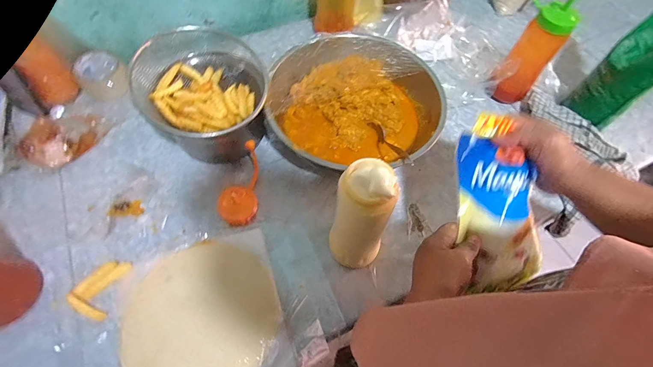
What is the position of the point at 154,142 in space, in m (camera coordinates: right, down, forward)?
(-0.300, -0.072, 0.558)

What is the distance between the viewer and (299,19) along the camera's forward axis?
0.754 meters

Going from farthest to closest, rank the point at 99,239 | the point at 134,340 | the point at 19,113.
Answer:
1. the point at 19,113
2. the point at 99,239
3. the point at 134,340

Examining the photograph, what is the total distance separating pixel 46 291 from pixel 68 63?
0.388 metres

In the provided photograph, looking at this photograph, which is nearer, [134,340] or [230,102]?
[134,340]

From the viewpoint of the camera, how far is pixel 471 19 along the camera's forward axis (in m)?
0.760

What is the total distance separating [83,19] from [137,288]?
1.553 feet

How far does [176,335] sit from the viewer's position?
1.324 ft

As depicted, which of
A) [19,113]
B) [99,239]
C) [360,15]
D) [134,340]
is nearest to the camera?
[134,340]

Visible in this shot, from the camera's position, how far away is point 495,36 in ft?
2.447

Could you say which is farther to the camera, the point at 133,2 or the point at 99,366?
the point at 133,2

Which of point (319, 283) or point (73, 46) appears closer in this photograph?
point (319, 283)

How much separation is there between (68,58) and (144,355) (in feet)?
1.699

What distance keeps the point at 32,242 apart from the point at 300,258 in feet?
1.274

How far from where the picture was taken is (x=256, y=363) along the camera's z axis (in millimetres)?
400

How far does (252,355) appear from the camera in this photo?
0.403 meters

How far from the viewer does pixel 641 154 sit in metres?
0.606

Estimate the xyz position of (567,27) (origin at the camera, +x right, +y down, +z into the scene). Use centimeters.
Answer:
(37.6, -24.3, 49.9)

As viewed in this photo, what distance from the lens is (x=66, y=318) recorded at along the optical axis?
417mm

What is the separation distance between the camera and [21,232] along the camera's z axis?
470 millimetres

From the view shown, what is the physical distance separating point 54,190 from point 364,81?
1.746 feet

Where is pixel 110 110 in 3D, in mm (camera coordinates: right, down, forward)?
(-398, -135, 589)

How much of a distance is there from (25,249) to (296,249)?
387mm
